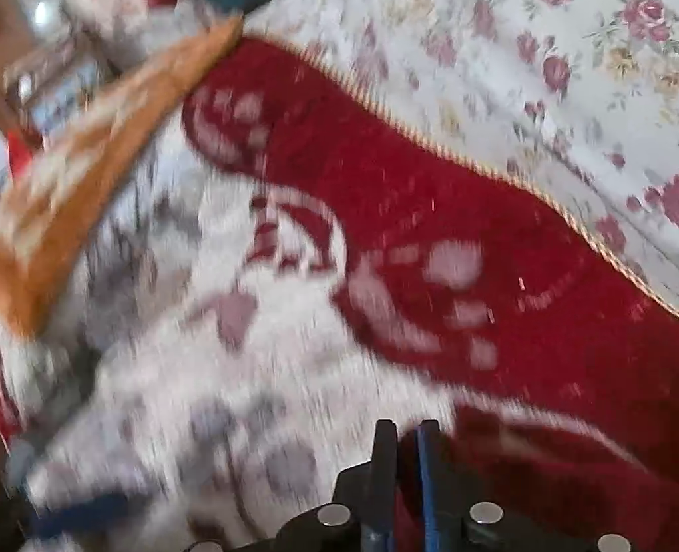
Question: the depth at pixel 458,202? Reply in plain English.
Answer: The image puts pixel 458,202 at a depth of 24.2 cm.

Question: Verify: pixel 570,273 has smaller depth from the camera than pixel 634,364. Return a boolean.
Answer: False

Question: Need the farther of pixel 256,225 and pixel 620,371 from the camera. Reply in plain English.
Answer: Comparing pixel 256,225 with pixel 620,371, the object at greater depth is pixel 256,225.

